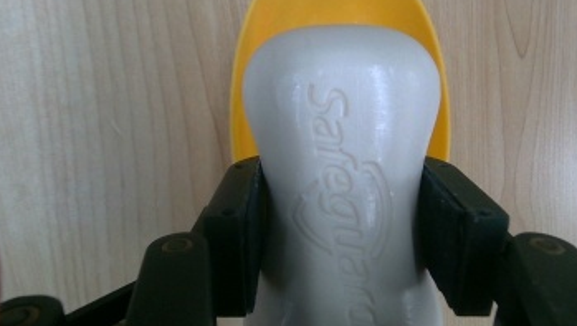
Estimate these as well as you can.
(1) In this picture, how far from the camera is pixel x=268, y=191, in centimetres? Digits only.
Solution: 8.7
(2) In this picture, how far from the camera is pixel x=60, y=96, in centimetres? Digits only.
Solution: 16.5
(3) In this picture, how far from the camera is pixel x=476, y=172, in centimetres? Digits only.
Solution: 18.6
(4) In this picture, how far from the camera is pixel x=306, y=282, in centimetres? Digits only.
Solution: 8.0
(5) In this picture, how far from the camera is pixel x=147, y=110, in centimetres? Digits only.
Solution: 16.9
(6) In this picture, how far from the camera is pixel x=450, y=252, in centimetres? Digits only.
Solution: 7.4
